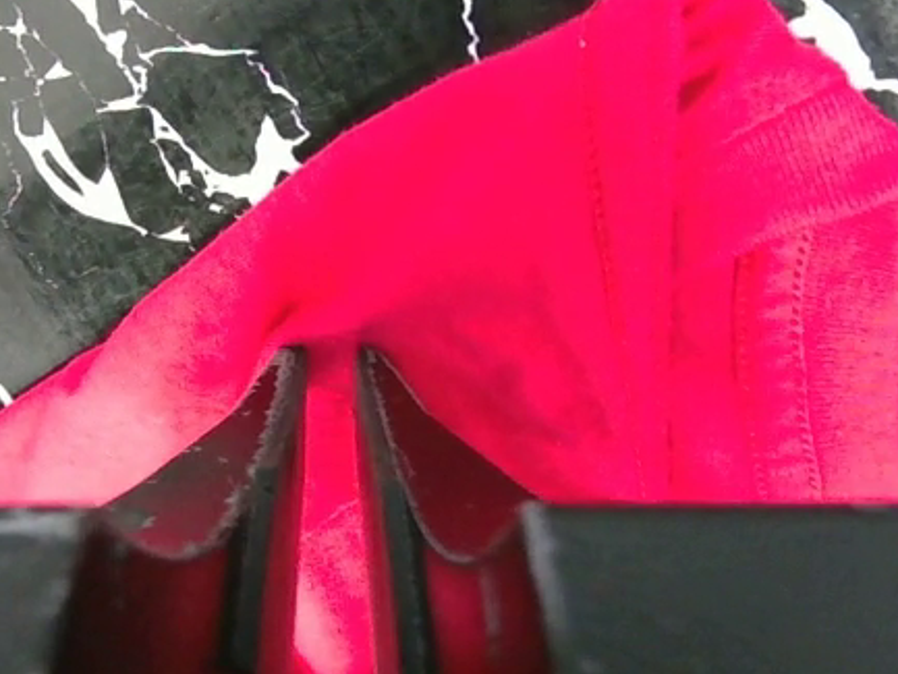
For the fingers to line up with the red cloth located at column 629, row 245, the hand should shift 4.5 centimeters right.
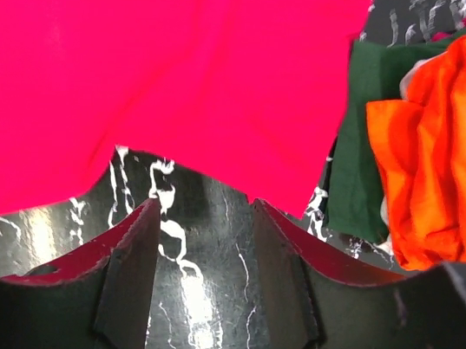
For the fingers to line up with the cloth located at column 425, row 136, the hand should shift 16.9 centimeters right.
